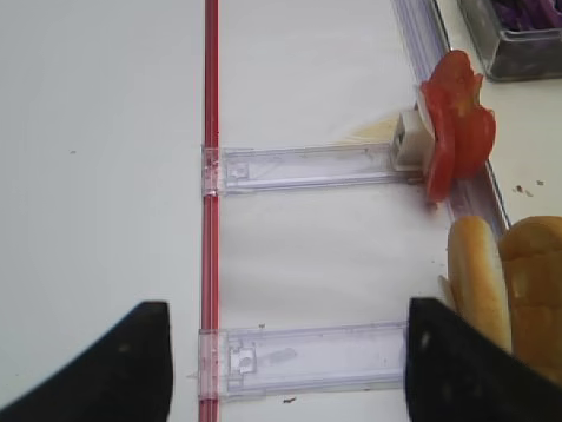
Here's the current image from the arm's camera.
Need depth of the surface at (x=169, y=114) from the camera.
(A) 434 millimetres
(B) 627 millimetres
(A)
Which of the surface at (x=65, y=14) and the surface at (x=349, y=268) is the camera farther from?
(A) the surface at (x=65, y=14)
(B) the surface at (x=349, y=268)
(A)
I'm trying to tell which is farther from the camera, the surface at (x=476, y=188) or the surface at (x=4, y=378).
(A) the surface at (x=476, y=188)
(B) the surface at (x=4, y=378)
(A)
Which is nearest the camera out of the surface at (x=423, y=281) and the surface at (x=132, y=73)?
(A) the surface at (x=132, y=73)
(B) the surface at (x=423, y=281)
(B)
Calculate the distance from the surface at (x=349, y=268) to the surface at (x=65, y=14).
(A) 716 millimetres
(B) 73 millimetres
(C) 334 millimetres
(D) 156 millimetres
(C)
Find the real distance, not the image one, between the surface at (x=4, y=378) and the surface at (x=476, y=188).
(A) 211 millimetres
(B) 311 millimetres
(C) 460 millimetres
(B)
